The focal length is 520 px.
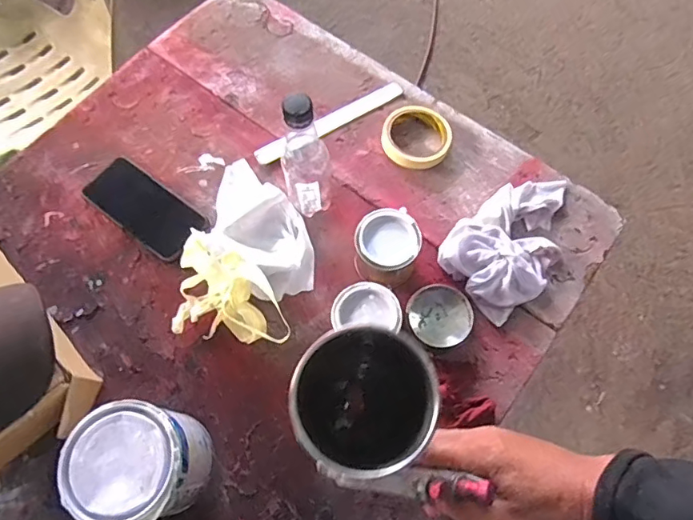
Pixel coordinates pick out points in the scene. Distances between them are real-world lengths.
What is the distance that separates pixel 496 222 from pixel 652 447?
0.905 metres

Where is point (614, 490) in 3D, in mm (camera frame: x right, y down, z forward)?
(171, 147, 329)

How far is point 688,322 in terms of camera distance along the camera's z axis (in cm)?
130.4

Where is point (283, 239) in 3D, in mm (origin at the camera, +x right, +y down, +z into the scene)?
(-79, -26, 652)

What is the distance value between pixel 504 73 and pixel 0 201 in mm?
1439

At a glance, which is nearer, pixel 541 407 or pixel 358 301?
pixel 358 301

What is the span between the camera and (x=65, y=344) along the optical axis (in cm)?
60.2

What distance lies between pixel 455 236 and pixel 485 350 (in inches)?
5.63

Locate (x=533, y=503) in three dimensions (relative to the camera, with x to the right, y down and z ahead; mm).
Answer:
(123, 161, 340)

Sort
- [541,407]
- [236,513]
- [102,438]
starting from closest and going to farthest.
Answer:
[102,438] < [236,513] < [541,407]

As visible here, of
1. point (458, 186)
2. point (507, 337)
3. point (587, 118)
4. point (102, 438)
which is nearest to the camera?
point (102, 438)

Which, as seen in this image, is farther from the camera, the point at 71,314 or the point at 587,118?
the point at 587,118

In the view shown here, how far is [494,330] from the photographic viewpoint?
618mm

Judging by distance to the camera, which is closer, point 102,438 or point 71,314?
point 102,438

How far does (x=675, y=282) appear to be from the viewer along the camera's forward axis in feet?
4.439

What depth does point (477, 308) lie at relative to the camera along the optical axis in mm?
624

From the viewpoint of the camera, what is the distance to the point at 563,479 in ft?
1.125

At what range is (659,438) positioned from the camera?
1.210 m

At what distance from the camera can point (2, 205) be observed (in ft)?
2.228

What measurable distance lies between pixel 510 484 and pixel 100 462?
334mm

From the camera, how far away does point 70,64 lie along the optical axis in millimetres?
1141

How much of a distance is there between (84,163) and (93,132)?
0.166 feet

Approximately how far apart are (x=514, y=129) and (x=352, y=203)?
1.057 meters
